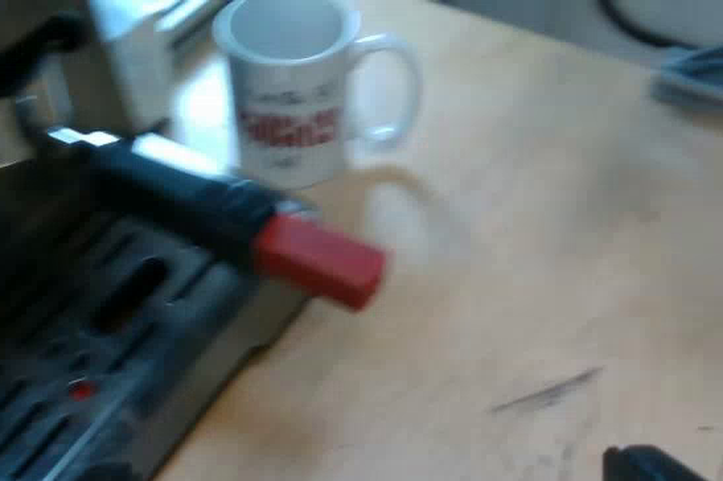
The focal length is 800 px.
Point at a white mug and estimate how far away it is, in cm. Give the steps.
Position in the image: (292, 128)
Opposite edges: (232, 101), (416, 63)
Span in pixels = √((416 - 232)² + (101 - 63)²) = 188 px
Physical span ≈ 11.6 cm
Distance from the camera = focal length · physical span / span in pixels = 800 · 11.6 / 188 = 49.4 cm
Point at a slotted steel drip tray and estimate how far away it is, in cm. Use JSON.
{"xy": [107, 329], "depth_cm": 39.3}
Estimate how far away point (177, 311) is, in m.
0.393
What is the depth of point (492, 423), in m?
0.423
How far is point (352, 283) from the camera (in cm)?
28.0
